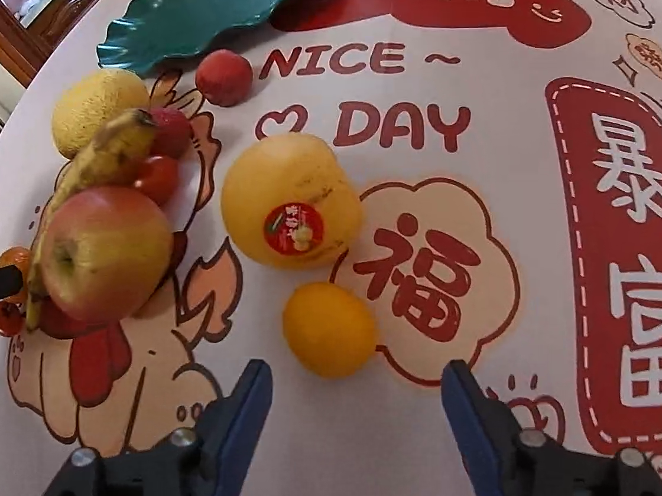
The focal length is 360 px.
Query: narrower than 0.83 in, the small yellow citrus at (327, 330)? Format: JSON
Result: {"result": false}
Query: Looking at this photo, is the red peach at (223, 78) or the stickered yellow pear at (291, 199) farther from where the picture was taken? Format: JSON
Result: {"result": "red peach"}
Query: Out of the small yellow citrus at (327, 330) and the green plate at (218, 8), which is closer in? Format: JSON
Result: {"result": "small yellow citrus"}
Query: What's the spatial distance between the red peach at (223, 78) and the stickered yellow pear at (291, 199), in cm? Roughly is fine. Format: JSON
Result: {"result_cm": 12}
